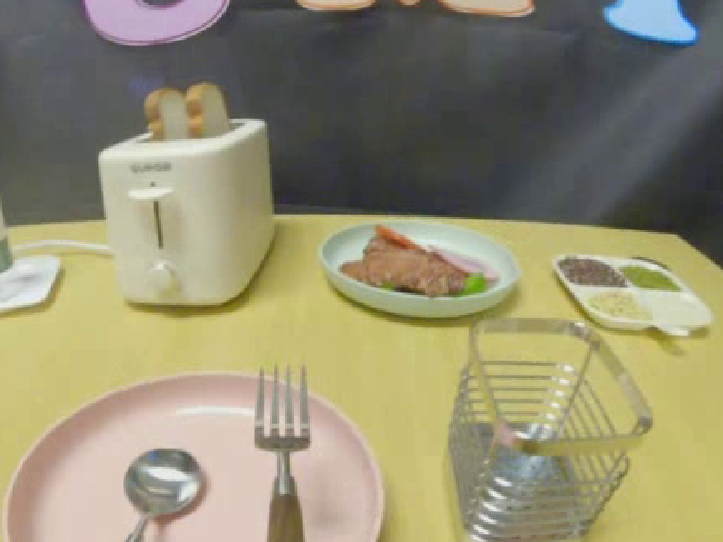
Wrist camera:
Operator: Please tell me the depth of the surface at 539,231 as seen from the camera. No need to be exact.
Robot: In this image, the depth of the surface at 539,231 is roughly 78 cm.
Operator: Give a pixel on the pink plate, and its distance along the optical axis in cm.
Robot: 83,517, 25 cm
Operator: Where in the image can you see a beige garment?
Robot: I can't answer that: there isn't a beige garment in the photo.
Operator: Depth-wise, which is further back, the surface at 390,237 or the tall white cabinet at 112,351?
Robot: This image doesn't seem to have a tall white cabinet in it.
Operator: Camera distance of the surface at 398,203? No need to be exact.
Robot: The estimated depth of the surface at 398,203 from the camera is 88 cm.
